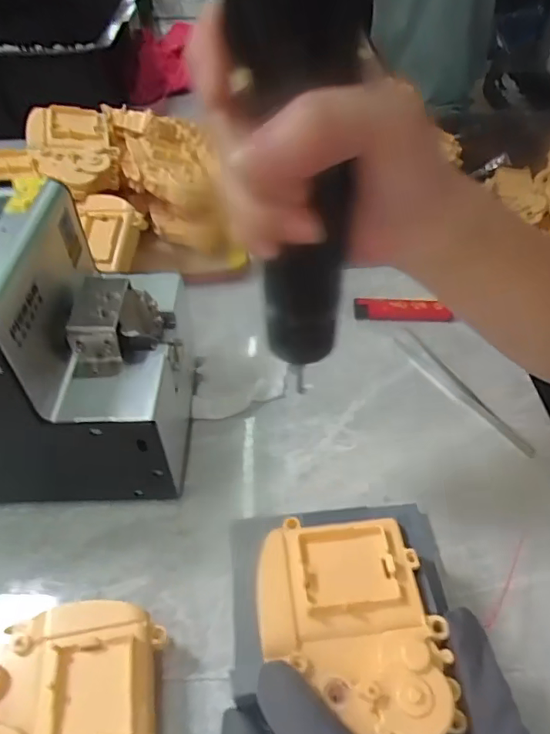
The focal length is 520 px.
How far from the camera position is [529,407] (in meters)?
0.358

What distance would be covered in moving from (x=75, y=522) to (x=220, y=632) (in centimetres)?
11.0

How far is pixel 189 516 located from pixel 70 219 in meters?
0.188

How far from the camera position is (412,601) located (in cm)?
21.7

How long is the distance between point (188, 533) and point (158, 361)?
10.2 cm

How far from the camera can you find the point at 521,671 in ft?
0.822

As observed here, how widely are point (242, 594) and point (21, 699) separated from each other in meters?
0.108

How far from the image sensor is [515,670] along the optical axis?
0.251 meters

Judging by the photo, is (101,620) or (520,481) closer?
(101,620)

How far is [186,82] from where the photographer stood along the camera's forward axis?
0.804m

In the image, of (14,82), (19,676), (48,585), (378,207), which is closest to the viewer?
(378,207)

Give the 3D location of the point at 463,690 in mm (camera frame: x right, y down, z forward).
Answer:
(71, 122, 195)

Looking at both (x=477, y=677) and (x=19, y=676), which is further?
(x=19, y=676)

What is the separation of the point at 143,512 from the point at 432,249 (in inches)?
8.66

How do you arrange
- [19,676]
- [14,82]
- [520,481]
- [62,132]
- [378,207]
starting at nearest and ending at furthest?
[378,207] < [19,676] < [520,481] < [62,132] < [14,82]

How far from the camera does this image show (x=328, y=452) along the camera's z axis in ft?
1.110

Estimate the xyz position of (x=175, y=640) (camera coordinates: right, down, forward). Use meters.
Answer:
(-0.051, 0.139, 0.263)

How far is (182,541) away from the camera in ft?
0.972

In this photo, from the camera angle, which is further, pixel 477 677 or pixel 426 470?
pixel 426 470

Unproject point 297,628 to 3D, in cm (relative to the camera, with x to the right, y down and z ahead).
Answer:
(0.9, 10.7, 21.2)

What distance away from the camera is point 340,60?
210 millimetres

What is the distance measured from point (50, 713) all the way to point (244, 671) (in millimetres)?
87

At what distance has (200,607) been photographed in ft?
0.894
